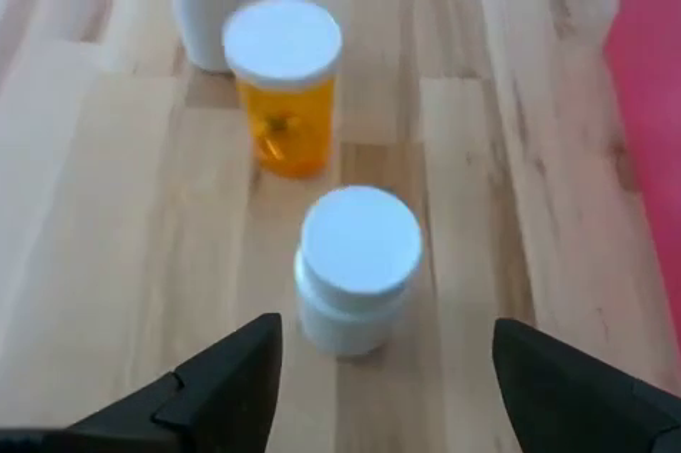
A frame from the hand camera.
[request] The white bottle at [361, 247] — depth? I need it in millimetres.
[reply] approximately 134 millimeters
[request] In this picture, the white cap at [282, 33] is left of the gripper or right?
[reply] left
[request] In the direction the gripper is pointing, how far off is the white cap at [282, 33]? I need it in millimetres.
[reply] approximately 99 millimeters
[request] Side offset from my fingertips to the white bottle at [361, 247]? I need it in millimetres.
[reply] 8 millimeters left
